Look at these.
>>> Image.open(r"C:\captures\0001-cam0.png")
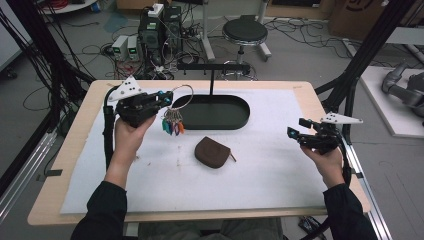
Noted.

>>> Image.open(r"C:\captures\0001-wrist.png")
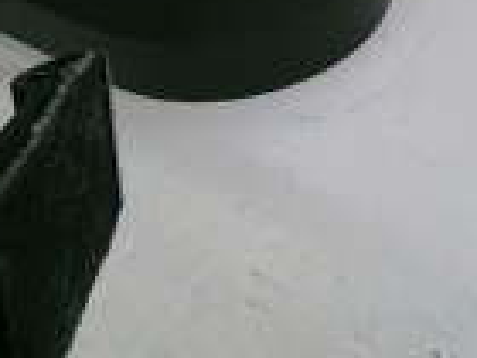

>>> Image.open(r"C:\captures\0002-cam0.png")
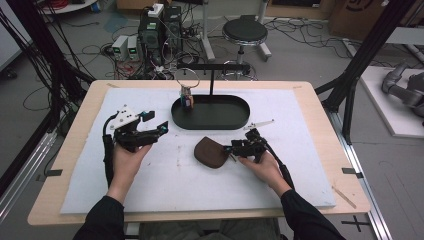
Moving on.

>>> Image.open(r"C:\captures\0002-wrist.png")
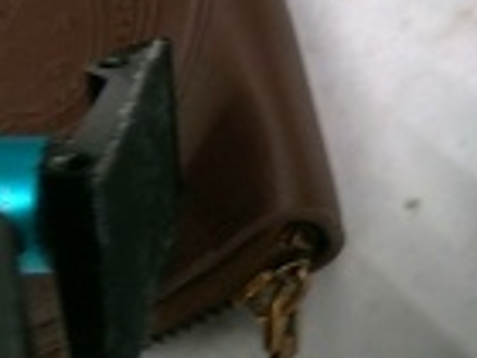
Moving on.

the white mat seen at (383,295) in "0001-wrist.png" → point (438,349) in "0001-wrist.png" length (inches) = 0.9
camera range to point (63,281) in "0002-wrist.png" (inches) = 3.1
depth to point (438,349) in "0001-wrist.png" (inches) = 8.2
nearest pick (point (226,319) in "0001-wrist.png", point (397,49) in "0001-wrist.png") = point (226,319) in "0001-wrist.png"
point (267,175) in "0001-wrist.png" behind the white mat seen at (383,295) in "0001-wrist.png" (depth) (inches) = 1.6
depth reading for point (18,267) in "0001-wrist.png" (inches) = 3.2
